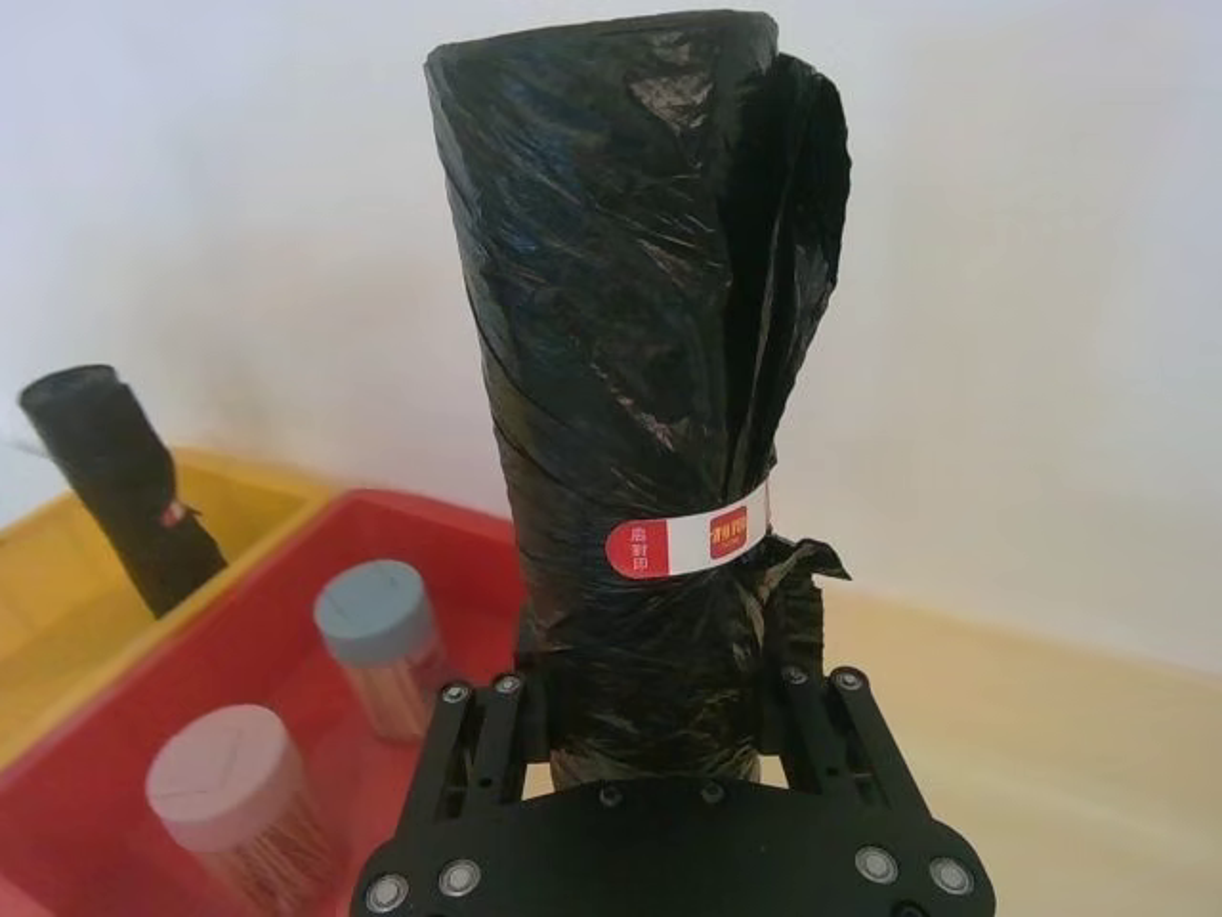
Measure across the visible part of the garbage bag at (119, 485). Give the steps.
Real size: about 4.9 cm
Edges: (87, 505), (170, 455)
Apparent size = sqrt((170 - 87)^2 + (505 - 455)^2) = 97 px
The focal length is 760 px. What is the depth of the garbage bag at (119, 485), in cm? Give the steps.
Depth = focal length * real size / apparent size = 760 * 4.9 / 97 = 38.4 cm
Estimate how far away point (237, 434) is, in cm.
50.3
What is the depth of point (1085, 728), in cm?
30.4
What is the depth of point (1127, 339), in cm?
23.9
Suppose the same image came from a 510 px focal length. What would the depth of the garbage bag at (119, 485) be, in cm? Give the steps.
Depth = focal length * real size / apparent size = 510 * 4.9 / 97 = 25.8 cm
